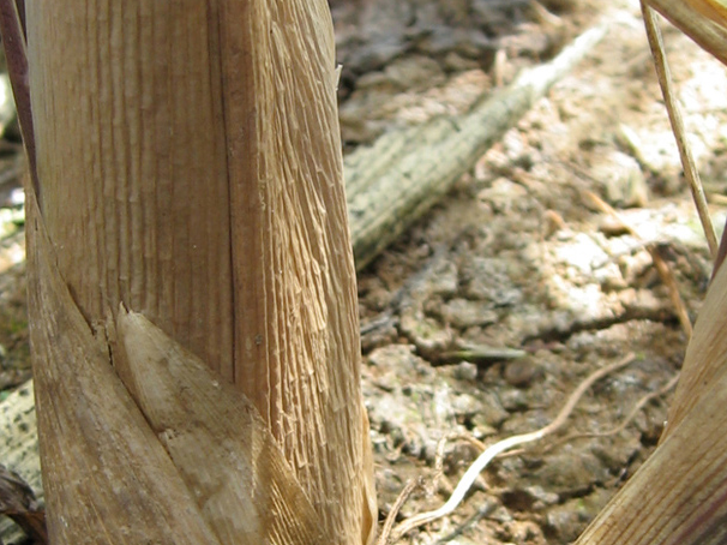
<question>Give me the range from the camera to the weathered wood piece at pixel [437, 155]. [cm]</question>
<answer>34.0 cm.</answer>
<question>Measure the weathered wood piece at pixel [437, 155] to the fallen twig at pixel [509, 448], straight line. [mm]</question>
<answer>82 mm.</answer>
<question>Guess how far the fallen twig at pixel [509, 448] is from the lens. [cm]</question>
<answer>28.7 cm.</answer>
